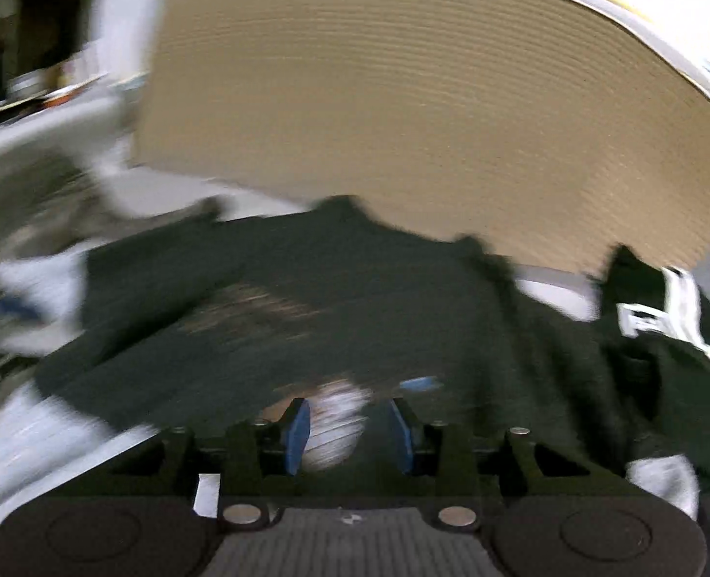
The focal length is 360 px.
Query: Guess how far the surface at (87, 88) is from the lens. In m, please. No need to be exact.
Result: 0.58 metres
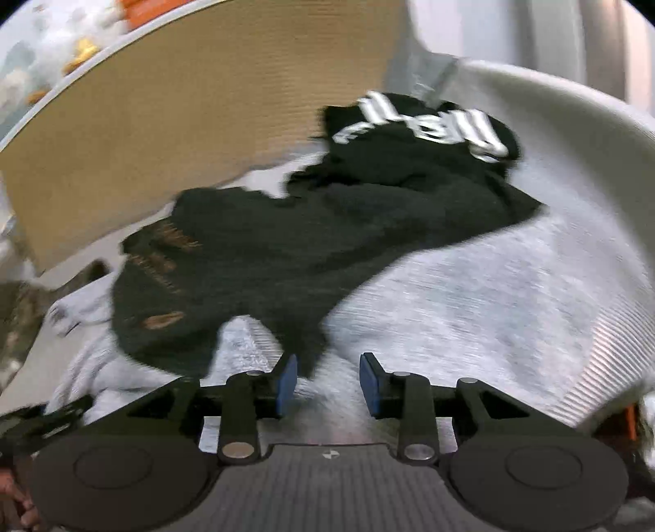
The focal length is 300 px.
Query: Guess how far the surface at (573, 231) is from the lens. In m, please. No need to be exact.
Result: 0.20 metres
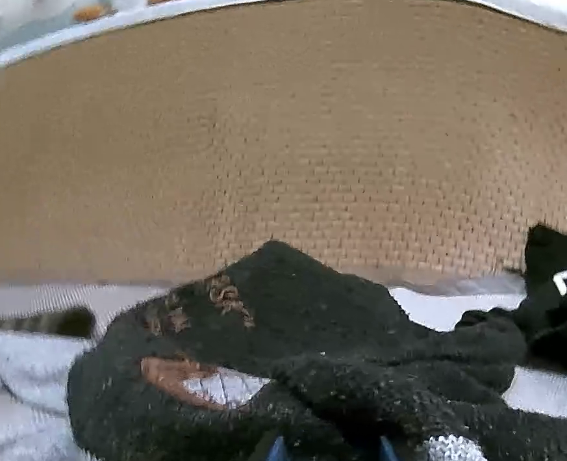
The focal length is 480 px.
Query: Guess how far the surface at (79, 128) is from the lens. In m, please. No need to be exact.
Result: 0.75 metres
